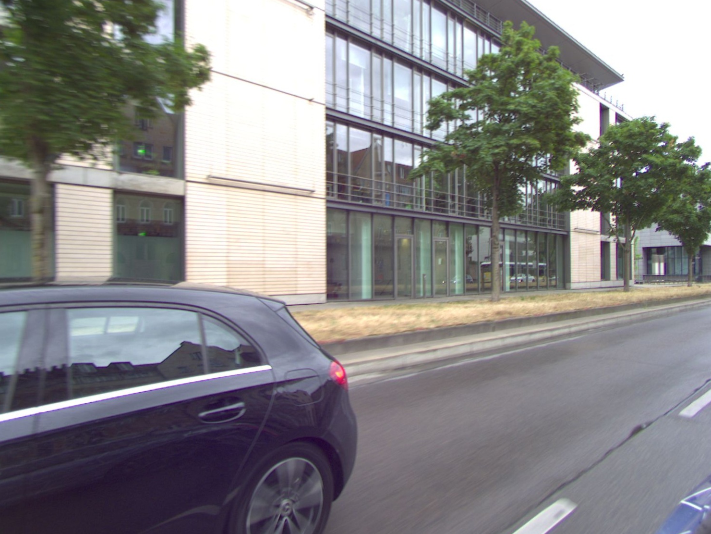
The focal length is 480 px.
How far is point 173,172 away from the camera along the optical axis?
48.9 feet

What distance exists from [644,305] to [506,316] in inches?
359

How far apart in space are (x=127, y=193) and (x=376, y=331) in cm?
1080

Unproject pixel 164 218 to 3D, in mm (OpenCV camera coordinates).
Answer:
(-6611, -1591, 15964)

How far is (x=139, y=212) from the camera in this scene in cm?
1531

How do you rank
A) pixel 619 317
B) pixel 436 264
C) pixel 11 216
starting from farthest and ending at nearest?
pixel 436 264
pixel 11 216
pixel 619 317

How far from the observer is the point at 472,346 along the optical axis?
28.0 ft

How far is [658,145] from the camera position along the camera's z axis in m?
27.3

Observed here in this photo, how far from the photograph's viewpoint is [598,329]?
12665mm

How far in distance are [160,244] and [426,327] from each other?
9.83m

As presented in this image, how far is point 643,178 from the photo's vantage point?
26370 mm

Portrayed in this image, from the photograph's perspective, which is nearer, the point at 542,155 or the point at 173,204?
the point at 173,204

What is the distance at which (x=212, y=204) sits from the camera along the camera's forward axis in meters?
15.4

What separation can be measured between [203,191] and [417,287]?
13.5 meters

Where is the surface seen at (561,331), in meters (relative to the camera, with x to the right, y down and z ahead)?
(4.58, 1.40, 11.13)

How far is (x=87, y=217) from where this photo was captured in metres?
12.7

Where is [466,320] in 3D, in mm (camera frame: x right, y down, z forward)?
(2180, 1026, 9660)

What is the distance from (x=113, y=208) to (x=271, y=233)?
5.32m

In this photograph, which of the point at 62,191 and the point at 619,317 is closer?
the point at 62,191

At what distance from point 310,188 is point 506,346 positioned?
1079 cm

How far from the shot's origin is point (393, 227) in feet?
74.7

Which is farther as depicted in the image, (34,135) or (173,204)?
(173,204)

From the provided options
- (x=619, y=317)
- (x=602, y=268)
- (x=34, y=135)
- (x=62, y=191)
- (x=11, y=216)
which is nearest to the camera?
(x=34, y=135)
